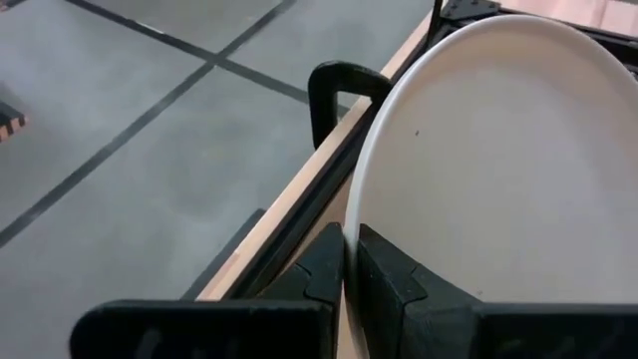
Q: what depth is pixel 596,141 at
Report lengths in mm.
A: 150 mm.
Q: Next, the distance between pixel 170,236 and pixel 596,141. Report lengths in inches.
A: 52.3 in.
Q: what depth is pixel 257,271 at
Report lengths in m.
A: 0.228 m.
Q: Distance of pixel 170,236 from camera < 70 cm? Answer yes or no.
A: No.
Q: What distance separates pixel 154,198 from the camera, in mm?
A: 1343 mm.
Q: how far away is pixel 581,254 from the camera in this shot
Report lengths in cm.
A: 14.8 cm.
